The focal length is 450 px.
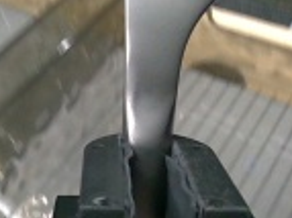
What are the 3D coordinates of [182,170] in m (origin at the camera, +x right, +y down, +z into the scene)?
(0.007, 0.012, 0.087)

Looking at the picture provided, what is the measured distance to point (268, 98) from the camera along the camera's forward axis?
30.2 centimetres

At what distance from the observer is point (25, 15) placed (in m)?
0.38

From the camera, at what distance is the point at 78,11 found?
0.915 feet

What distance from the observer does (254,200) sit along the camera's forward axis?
0.25m

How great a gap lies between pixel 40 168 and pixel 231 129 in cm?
12.1

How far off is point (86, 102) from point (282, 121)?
123 mm

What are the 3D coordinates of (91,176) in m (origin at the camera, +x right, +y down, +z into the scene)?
(-0.010, 0.013, 0.082)

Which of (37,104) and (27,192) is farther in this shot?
(27,192)

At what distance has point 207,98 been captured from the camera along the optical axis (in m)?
0.30

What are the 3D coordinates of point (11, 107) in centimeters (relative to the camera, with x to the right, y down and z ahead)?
(-6.4, -0.1, 20.7)

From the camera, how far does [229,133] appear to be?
0.930 feet

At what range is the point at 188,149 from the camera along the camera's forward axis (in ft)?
0.31

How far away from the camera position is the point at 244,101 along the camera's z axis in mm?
302

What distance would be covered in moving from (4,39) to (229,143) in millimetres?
200

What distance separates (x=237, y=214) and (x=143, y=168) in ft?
0.10

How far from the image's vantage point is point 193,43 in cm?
31.7

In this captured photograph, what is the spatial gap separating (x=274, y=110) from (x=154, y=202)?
21.4 cm

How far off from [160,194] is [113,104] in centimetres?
20.6
